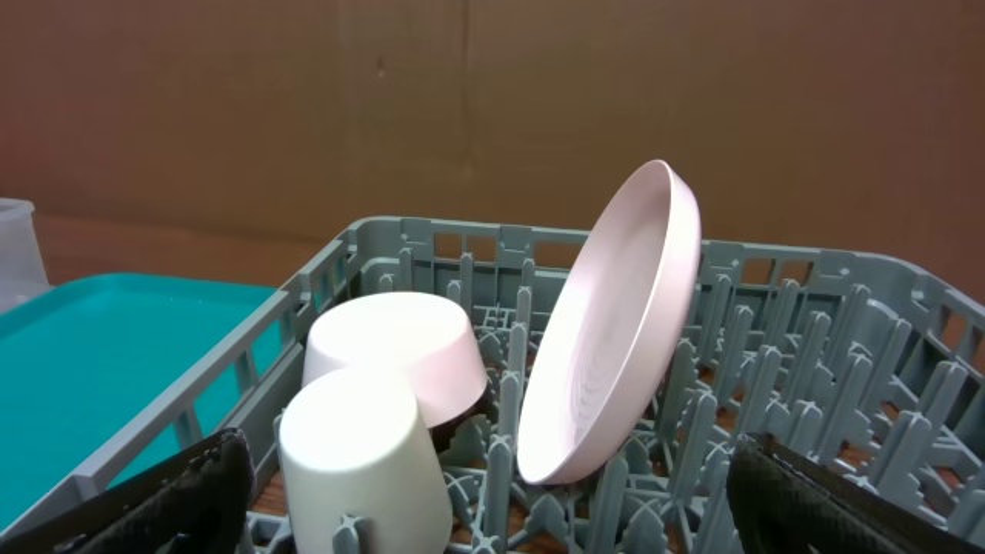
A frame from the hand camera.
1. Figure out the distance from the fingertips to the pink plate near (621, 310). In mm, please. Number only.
233
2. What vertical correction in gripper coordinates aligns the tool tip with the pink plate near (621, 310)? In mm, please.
down 79
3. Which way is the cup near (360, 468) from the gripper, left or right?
left
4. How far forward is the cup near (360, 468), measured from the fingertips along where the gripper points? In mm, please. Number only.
70
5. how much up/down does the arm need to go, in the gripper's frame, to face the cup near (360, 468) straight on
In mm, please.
down 75
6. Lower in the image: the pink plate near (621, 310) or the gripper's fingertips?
the gripper's fingertips
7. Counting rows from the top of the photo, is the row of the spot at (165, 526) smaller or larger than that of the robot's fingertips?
larger
